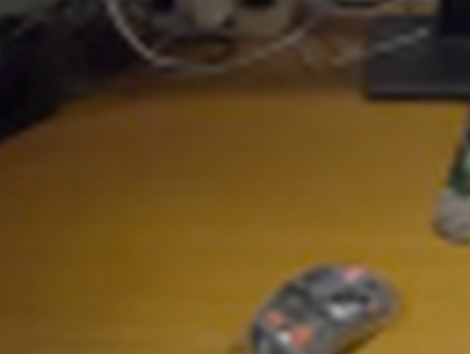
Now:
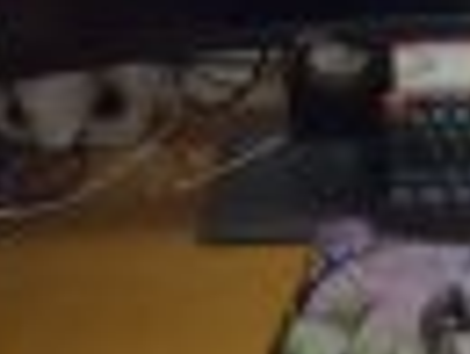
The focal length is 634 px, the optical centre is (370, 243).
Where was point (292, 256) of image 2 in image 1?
[457, 108]
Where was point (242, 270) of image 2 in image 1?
[411, 118]
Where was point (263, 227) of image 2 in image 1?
[426, 87]
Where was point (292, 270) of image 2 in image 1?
[459, 117]
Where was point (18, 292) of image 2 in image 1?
[178, 132]
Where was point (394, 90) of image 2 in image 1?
out of view
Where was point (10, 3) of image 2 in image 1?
out of view
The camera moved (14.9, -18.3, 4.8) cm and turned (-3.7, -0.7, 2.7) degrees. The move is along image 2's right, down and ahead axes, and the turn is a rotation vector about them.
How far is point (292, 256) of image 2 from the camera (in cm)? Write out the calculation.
In image 1: (457, 108)
Lens distortion: small
Corrected for the turn = (457, 108) rotated by (3.7, 0.7, -2.7) degrees = (459, 60)
Parallax in y = 60 − 256 = -196 px
Pixels from centre = 60 − 243 = -183 px
Depth = (focal length × move down − pixels from centre × move ahead) ÷ parallax = (634 × (-18.3) − (-183) × 4.8) ÷ (-196) = (-11602.2 − (-878.4)) ÷ (-196) = -10723.8 ÷ (-196) = 54.7 cm
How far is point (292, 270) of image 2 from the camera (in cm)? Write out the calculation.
In image 1: (459, 117)
Lens distortion: small
Corrected for the turn = (459, 117) rotated by (3.7, 0.7, -2.7) degrees = (461, 69)
Parallax in y = 69 − 270 = -201 px
Pixels from centre = 69 − 243 = -174 px
Depth = (focal length × move down − pixels from centre × move ahead) ÷ parallax = (634 × (-18.3) − (-174) × 4.8) ÷ (-201) = (-11602.2 − (-835.2)) ÷ (-201) = -10767 ÷ (-201) = 53.6 cm
